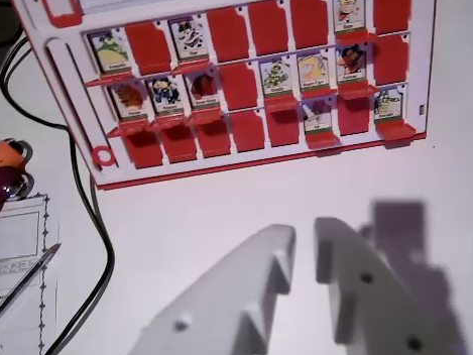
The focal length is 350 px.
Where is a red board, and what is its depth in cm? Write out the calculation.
Position in the image: (149, 47)
Edge pixels: (132, 53), (166, 42)
Apparent size = √((166 - 132)² + (53 - 42)²) = 36 px
Physical size ≈ 2.8 cm
Depth = focal length × physical size / apparent size = 350 × 2.8 / 36 = 27.2 cm
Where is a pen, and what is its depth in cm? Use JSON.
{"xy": [26, 279], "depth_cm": 31.4}
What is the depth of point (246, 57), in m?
0.278
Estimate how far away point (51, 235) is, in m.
0.324
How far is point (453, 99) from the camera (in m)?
0.334
